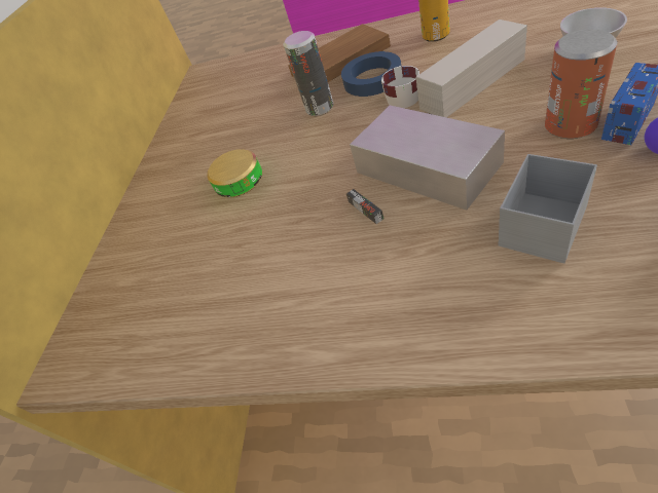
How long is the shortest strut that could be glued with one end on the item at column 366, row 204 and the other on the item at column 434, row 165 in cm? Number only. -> 4.3
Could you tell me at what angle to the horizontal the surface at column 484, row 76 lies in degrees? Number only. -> 90
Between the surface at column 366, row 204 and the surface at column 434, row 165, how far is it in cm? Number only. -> 10.2
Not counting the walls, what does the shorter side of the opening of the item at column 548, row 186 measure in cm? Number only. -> 6.9
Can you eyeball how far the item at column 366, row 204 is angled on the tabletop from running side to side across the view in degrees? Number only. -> 55
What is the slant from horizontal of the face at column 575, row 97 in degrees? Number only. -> 90
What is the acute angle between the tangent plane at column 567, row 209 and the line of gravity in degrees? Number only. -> 90
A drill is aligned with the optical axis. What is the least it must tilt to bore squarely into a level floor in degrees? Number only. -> 43
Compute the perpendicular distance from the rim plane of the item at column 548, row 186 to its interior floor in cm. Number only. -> 6.2
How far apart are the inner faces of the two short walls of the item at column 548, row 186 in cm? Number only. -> 8.9
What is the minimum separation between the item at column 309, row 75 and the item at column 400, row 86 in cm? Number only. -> 9.5
